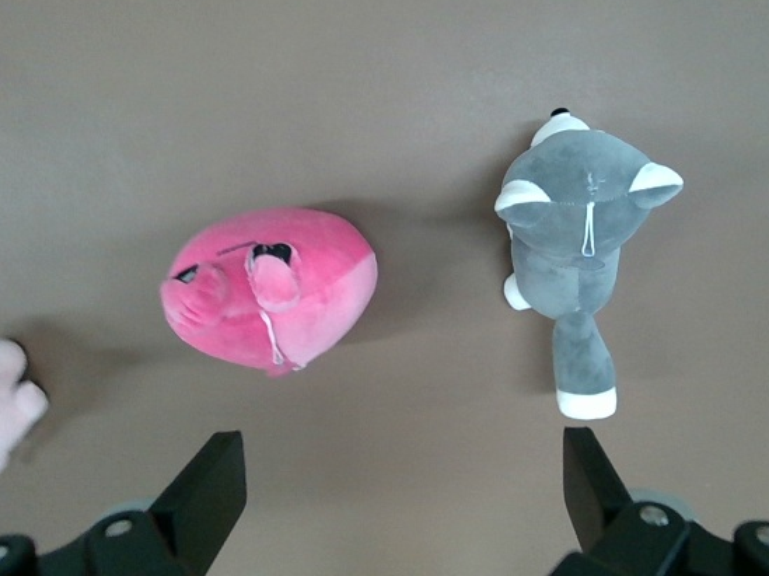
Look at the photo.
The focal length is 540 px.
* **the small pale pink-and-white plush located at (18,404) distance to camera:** 22.3 in
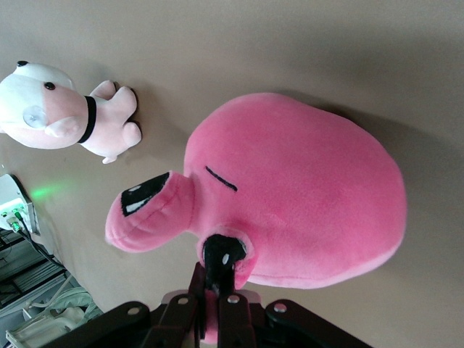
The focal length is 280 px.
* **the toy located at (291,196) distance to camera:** 6.8 in
